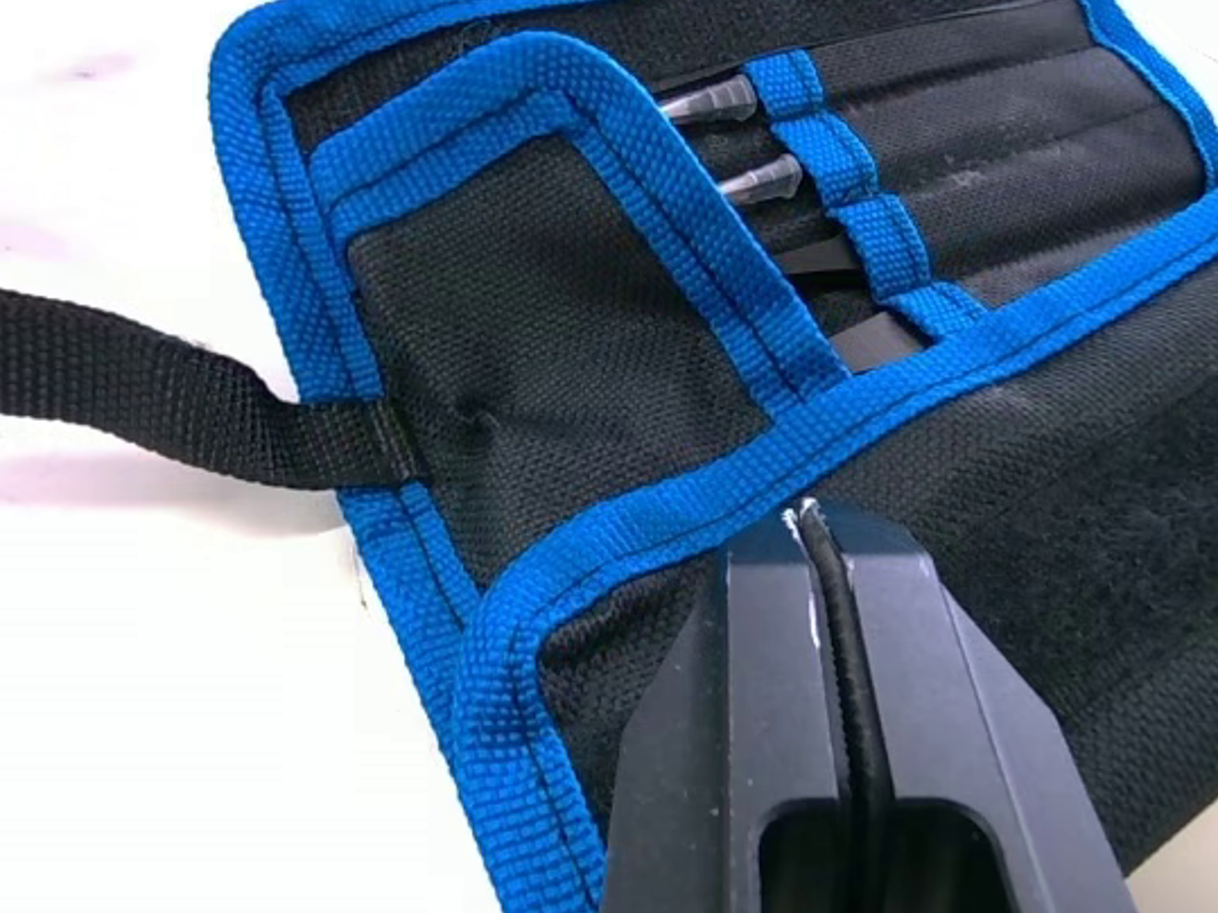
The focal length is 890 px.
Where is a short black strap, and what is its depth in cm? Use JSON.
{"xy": [75, 364], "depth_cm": 11.0}
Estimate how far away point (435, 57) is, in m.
0.129
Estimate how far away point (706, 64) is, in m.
0.143
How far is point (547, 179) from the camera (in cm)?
12.5
